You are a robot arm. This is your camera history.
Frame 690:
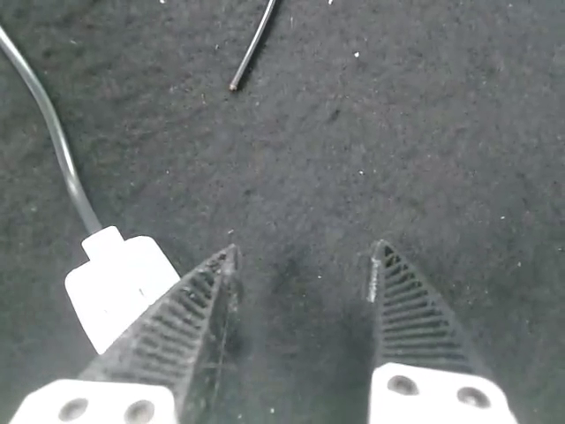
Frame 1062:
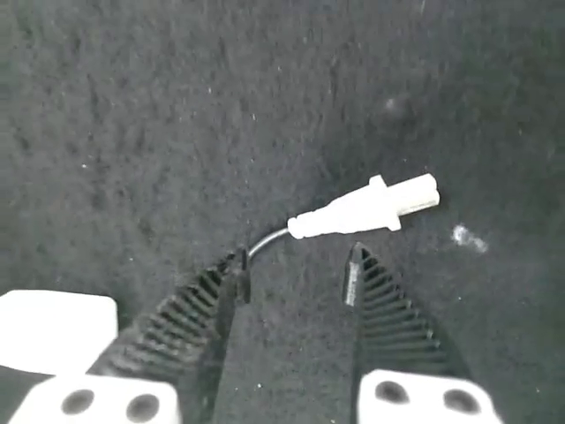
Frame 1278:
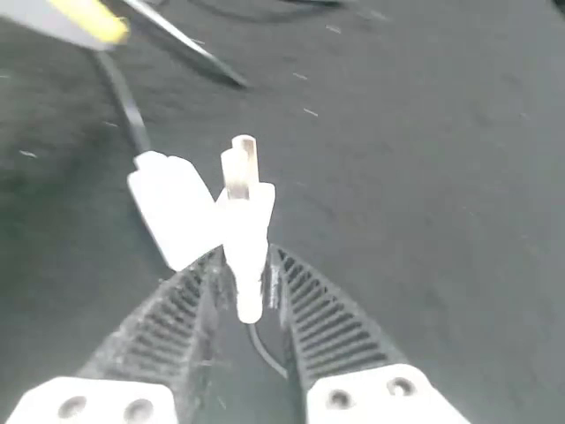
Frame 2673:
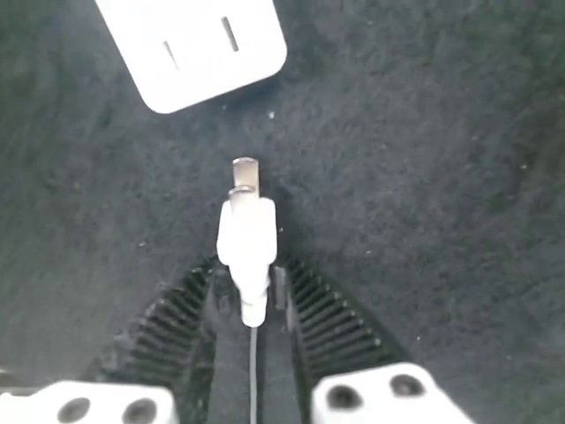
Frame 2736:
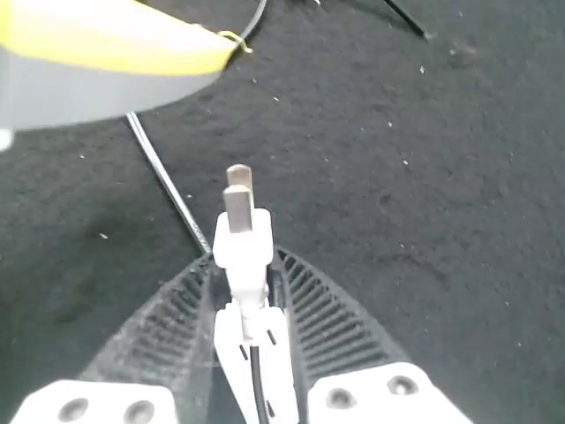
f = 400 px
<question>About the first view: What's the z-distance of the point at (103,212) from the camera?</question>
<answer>Roughly 143mm from the viewpoint.</answer>
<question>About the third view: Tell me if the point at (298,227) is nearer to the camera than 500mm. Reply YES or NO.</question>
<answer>YES</answer>
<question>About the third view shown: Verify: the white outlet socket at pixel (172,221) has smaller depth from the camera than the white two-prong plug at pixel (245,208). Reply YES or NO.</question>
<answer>NO</answer>
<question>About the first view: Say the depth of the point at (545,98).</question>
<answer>Depth: 159mm.</answer>
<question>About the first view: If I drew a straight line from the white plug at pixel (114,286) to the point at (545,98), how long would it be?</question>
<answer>Somewhere around 174mm.</answer>
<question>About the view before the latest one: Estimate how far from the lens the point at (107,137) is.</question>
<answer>103mm from the camera.</answer>
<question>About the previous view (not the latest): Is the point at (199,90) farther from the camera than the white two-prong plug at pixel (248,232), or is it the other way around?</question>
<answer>The white two-prong plug at pixel (248,232) sits farther back.</answer>
